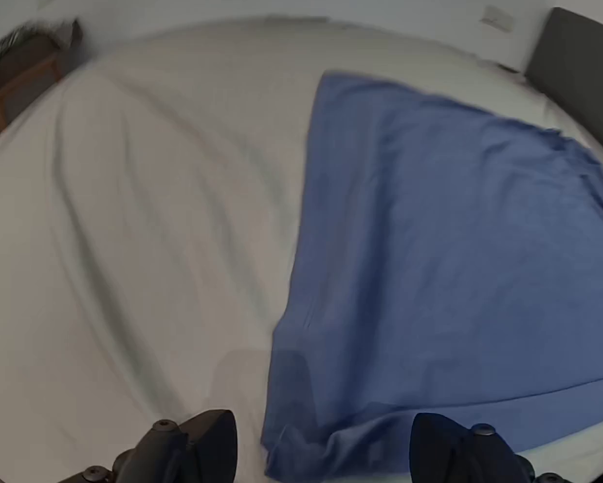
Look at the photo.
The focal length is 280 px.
- Point 541,193 is how far from the camera?
(A) 0.253 m (B) 0.597 m (C) 0.388 m (D) 0.917 m
- A
- From the camera, how far is point 148,86?
(A) 0.224 m (B) 0.375 m
- B
- Relative to the camera, is point 360,58 farther off than point 484,111?
(A) No (B) Yes
- B
- If you measured from the camera, how much farther would point 196,174 be than point 118,394?
(A) 0.047 m (B) 0.175 m (C) 0.091 m
- C
- How far does point 306,98 lie from the point of view of this shot?
(A) 0.170 m (B) 0.592 m (C) 0.318 m
- C
